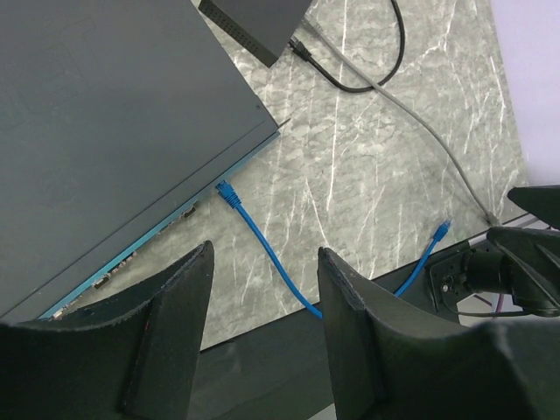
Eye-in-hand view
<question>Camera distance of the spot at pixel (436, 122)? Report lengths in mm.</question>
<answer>The camera is 549 millimetres from the spot at pixel (436, 122).</answer>
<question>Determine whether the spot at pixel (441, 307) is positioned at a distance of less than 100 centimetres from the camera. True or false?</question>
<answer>True.</answer>
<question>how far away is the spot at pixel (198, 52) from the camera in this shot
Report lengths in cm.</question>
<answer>About 32.0 centimetres from the camera.</answer>
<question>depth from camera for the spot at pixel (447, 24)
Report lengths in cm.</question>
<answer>It's about 59.0 centimetres away.</answer>
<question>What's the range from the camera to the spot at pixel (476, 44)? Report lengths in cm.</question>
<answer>62.7 centimetres.</answer>
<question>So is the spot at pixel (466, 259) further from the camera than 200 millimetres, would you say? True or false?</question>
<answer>True.</answer>
